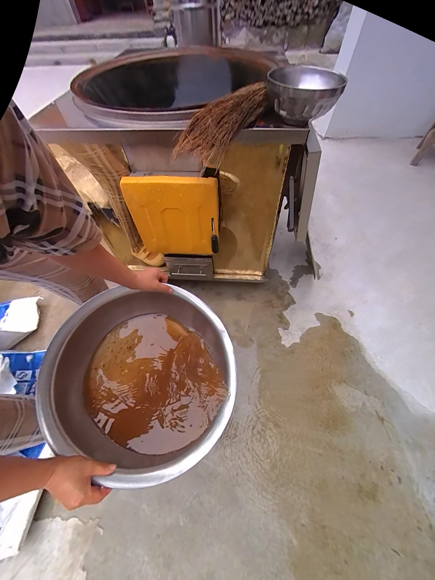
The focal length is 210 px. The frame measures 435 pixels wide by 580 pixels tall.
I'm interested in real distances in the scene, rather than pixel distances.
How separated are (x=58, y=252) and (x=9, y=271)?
22.6cm

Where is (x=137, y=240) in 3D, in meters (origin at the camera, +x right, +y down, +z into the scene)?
(-0.376, -0.231, 0.978)

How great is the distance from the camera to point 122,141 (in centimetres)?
50.7

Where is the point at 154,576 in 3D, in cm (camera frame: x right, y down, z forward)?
(-16.8, 76.7, 56.0)

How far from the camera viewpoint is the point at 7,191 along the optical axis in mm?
243

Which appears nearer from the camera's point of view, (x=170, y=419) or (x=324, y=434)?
(x=170, y=419)

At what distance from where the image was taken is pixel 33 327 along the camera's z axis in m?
0.985

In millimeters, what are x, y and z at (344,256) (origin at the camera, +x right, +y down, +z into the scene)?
(671, -177, 1107)

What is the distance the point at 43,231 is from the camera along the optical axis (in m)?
0.322

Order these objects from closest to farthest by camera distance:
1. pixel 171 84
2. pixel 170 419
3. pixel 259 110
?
pixel 259 110
pixel 170 419
pixel 171 84

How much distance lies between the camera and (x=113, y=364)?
0.598 meters

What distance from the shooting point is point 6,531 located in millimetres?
567

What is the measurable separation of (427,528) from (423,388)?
378mm

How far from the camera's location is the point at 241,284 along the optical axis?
107.9cm

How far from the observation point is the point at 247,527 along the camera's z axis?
606mm

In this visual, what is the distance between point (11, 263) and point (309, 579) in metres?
1.099

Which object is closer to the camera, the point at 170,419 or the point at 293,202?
the point at 170,419

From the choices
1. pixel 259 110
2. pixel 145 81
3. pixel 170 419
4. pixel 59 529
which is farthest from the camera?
pixel 145 81

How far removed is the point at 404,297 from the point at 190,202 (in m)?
0.981

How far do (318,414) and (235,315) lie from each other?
480 millimetres

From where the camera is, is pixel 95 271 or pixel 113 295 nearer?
pixel 95 271

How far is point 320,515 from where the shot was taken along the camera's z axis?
0.617 m

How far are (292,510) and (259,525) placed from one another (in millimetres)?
107
